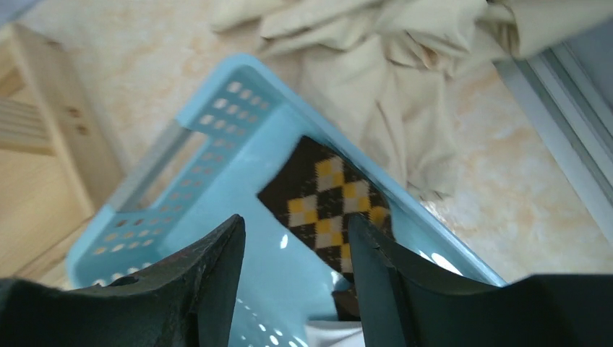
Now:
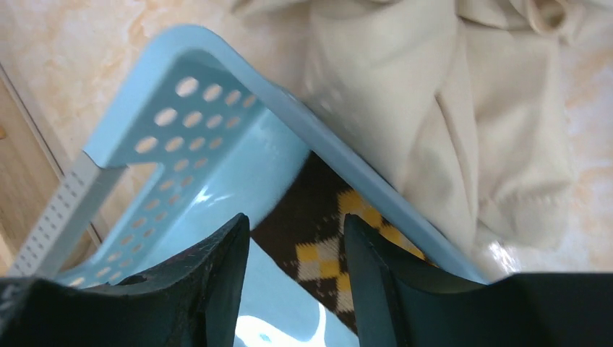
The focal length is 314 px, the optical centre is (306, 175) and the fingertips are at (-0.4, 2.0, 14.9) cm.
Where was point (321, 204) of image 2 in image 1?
[305, 171]
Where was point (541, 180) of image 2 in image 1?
[441, 153]
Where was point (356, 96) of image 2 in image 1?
[329, 101]
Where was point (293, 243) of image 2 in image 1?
[286, 200]
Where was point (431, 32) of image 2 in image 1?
[372, 65]
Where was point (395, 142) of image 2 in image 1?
[353, 128]
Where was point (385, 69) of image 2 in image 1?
[346, 85]
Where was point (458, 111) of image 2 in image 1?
[390, 113]
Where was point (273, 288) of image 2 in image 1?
[272, 237]
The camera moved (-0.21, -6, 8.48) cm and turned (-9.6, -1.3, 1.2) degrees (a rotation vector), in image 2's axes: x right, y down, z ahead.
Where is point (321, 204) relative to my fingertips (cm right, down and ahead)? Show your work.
Same point in image 1: (305, 171)
Lens distortion: small
Corrected for the turn = (305, 171) rotated by (9.6, 1.3, -1.2) degrees = (312, 118)
Shift in y = 118 - 204 = -86 px
Pixels from centre = 118 - 175 = -57 px
Depth = (focal length * move down - pixels from centre * move ahead) / shift = (314 * (-6) - (-57) * 8.48) / (-86) = (-1884 - (-483.36)) / (-86) = -1400.64 / (-86) = 16.3 cm
Right of the camera = (x - centre x) * depth / focal length = (321 - 306) * 16.3 / 314 = 0.8 cm
Down from the camera = (y - centre y) * depth / focal length = (204 - 175) * 16.3 / 314 = 1.5 cm
Offset = (right, down, depth) - fingertips = (0.8, 1.5, 16.3) - (-0.4, 2.0, 14.9) = (1.2, -0.5, 1.4) cm
Between the fingers? maybe
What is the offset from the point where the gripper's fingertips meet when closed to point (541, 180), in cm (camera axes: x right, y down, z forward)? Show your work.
Same point in image 1: (441, 153)
Lens distortion: small
Corrected for the turn = (441, 153) rotated by (9.6, 1.3, -1.2) degrees = (452, 95)
Shift in x = 452 - 541 = -89 px
Pixels from centre = 452 - 306 = 146 px
Depth = (focal length * move right - pixels from centre * move ahead) / shift = (314 * (-0.21) - 146 * 8.48) / (-89) = (-65.94 - 1238.08) / (-89) = -1304.02 / (-89) = 14.7 cm
Right of the camera ≈ 11.2 cm
Down from the camera ≈ 0.2 cm
Offset = (right, down, depth) - fingertips = (11.2, 0.2, 14.7) - (-0.4, 2.0, 14.9) = (11.6, -1.8, -0.2) cm
Between the fingers? no
